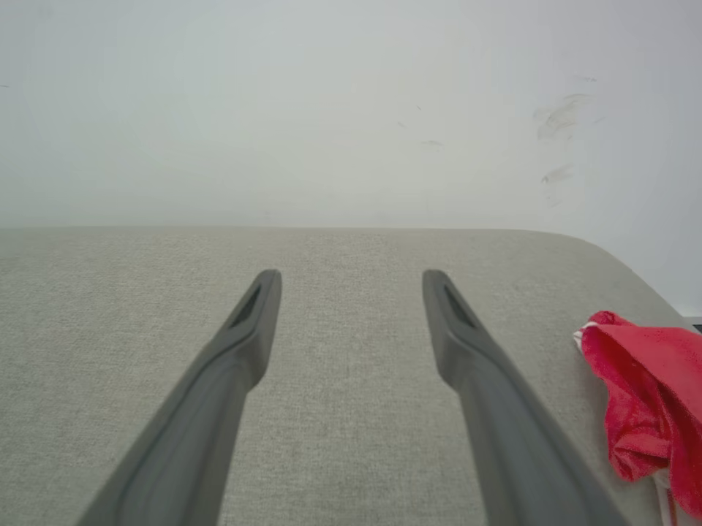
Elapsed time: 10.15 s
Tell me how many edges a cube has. A cube has 12 edges.
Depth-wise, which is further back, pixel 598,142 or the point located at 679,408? The farther one is pixel 598,142.
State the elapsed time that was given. The elapsed time given is 10.15 s.
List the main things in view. In view are two grey gripper fingers, a greyish flat surface, a pale wall with scuff marks, and a crumpled red item with some white on it.
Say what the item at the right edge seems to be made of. It seems to be made of soft fabric.
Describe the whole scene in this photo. Two grey gripper fingers reach over a plain greyish surface with a pale, scuffed wall behind it. A crumpled red fabric item with a bit of white lies at the right edge, partly out of view.
